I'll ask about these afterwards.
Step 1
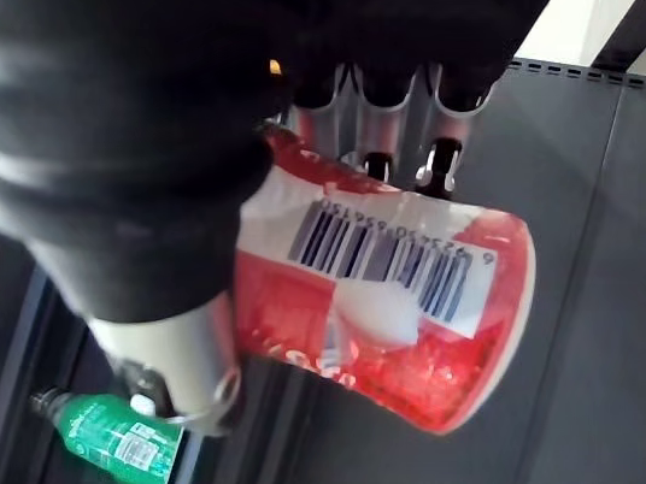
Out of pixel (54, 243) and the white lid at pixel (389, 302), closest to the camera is pixel (54, 243).
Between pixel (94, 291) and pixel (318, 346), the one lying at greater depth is pixel (318, 346).
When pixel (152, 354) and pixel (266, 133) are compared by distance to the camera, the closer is pixel (152, 354).
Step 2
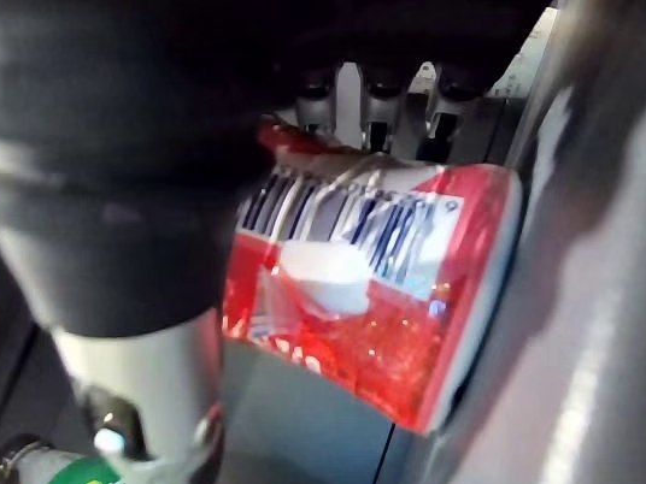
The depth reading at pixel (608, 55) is 9.3 cm.
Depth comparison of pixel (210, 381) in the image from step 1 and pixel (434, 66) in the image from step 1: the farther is pixel (434, 66) in the image from step 1.
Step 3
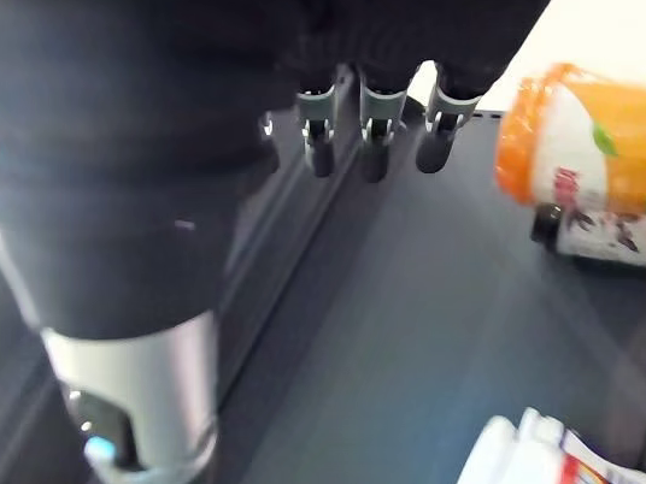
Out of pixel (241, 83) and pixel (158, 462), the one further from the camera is pixel (158, 462).
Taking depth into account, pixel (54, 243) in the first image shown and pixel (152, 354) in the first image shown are 2.5 cm apart.
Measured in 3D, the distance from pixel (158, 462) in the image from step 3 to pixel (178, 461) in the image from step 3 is 0.4 cm.
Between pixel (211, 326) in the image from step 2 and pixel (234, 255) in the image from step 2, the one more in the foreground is pixel (211, 326) in the image from step 2.
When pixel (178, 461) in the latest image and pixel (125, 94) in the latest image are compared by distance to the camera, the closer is pixel (125, 94) in the latest image.
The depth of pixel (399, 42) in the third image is 6.9 cm.
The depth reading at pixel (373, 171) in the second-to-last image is 9.7 cm.
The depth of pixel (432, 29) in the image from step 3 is 6.8 cm.
